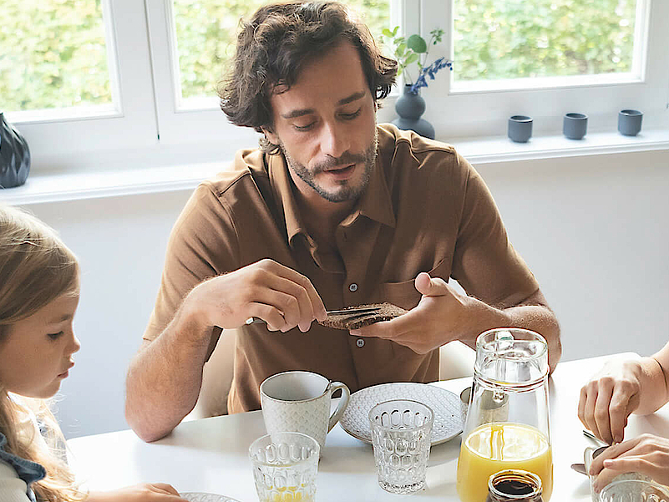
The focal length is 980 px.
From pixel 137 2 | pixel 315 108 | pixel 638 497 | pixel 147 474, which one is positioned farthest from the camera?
pixel 137 2

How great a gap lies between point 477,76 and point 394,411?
145 centimetres

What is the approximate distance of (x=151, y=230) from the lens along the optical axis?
231cm

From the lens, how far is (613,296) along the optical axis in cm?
265

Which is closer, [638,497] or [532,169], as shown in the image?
[638,497]

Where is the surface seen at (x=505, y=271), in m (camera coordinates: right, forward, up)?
(0.29, 1.64, -0.04)

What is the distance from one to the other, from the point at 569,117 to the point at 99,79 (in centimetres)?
114

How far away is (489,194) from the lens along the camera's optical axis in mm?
1656

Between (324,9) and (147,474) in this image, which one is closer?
(147,474)

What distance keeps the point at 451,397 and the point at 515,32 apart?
4.52 feet

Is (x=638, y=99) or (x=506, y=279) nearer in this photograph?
(x=506, y=279)

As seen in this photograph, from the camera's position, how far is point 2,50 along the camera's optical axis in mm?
2231

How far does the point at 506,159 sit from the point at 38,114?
109cm

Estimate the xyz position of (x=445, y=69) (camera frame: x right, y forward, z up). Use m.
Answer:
(0.28, 2.44, 0.45)

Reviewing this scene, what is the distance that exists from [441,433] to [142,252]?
124 centimetres

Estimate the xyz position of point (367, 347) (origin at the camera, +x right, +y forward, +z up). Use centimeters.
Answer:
(5, 160, -16)

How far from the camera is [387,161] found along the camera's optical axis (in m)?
1.66

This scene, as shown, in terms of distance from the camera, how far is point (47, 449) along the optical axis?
120 centimetres

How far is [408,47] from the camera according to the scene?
2.30 meters

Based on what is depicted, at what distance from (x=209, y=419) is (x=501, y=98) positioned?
1424 millimetres

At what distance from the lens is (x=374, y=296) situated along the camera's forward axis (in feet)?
5.31

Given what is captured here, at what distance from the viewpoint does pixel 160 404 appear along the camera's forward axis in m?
1.32

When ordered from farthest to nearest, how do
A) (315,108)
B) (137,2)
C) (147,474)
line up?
1. (137,2)
2. (315,108)
3. (147,474)
